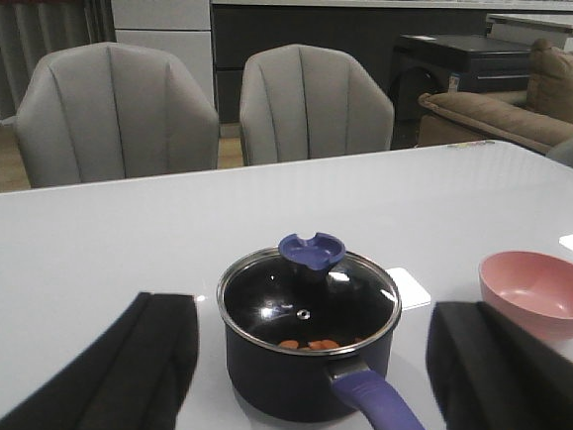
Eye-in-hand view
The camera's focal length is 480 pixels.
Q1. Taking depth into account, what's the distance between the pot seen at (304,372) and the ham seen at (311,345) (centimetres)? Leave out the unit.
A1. 2.2

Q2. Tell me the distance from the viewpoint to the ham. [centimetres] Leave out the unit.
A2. 40.0

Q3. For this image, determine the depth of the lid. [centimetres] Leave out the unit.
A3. 43.5

